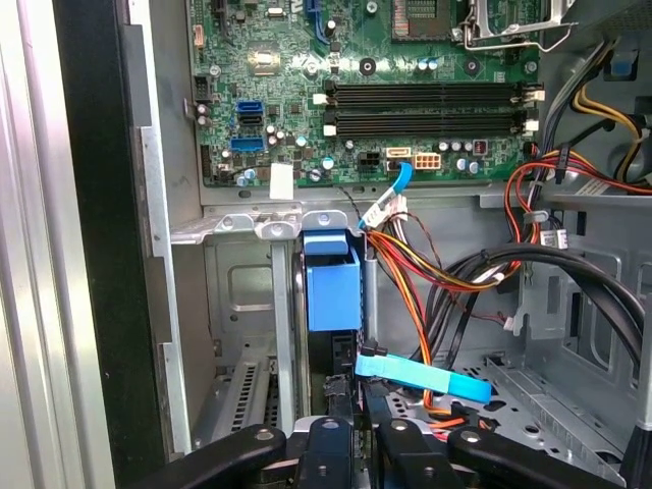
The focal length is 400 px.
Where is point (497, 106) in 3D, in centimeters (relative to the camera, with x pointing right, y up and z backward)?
(12.7, 10.6, -29.6)

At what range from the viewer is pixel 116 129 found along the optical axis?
0.431ft

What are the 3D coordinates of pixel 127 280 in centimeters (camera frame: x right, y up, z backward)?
(-6.9, -1.1, -13.9)

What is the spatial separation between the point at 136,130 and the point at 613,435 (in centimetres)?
29.6

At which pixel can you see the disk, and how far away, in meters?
(334, 291), 0.162 meters

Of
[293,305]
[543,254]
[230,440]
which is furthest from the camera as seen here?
[543,254]

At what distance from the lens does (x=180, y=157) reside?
9.65 inches

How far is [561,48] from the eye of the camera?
0.30 metres

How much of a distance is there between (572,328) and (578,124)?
16.5 cm

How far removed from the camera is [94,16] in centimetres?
12.6

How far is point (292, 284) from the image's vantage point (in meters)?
0.17

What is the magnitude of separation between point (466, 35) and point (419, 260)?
0.549 ft

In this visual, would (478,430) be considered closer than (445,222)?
Yes

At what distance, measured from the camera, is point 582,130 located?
12.46 inches

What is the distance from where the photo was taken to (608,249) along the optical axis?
0.780 feet

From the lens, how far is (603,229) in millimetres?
241

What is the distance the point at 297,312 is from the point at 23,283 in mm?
262

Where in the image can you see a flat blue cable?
(424, 377)

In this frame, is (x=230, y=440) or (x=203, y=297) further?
(x=203, y=297)
